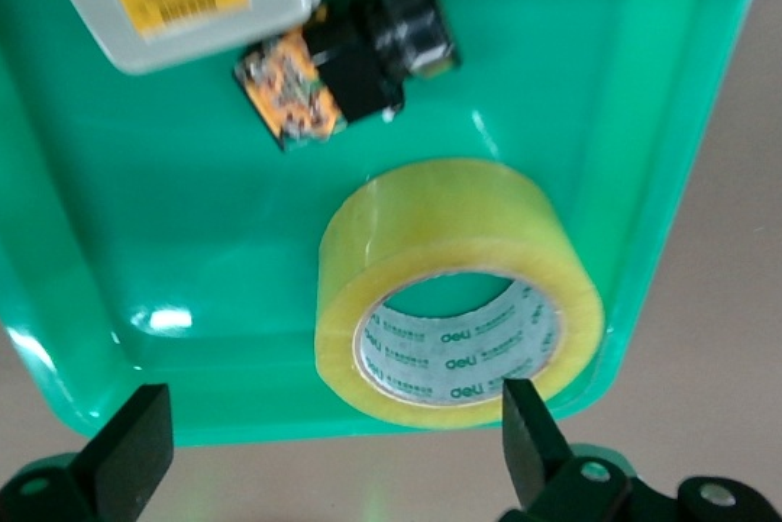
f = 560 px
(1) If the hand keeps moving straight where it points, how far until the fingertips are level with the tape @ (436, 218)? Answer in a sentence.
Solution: The tape @ (436, 218) lies ahead of the gripper tips, along the gripper axis, by 4.0cm.
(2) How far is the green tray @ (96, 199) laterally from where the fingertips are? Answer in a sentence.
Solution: The lateral move that lines the hand up with the green tray @ (96, 199) is 10.2cm left.
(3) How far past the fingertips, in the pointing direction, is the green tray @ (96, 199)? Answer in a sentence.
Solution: Depth-wise, along the approach, the green tray @ (96, 199) lies in front of the fingers by 6.6cm.
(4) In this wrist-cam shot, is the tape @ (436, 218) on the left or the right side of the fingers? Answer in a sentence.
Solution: From the hand's current position, the tape @ (436, 218) is to the right.
